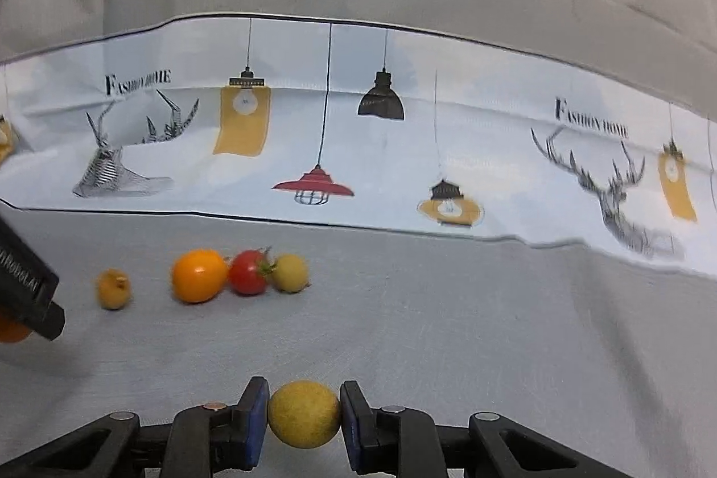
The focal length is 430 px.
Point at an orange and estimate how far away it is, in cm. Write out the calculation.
Position in the image: (200, 271)
Endpoints: (170, 276), (227, 276)
Apparent size = 227 - 170 = 57 px
Physical size ≈ 3.9 cm
Depth = focal length × physical size / apparent size = 430 × 3.9 / 57 = 29.4 cm
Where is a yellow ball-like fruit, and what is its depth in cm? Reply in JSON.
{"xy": [304, 412], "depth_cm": 12.7}
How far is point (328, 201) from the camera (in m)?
0.403
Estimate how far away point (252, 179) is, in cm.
43.3
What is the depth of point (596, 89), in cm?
42.9
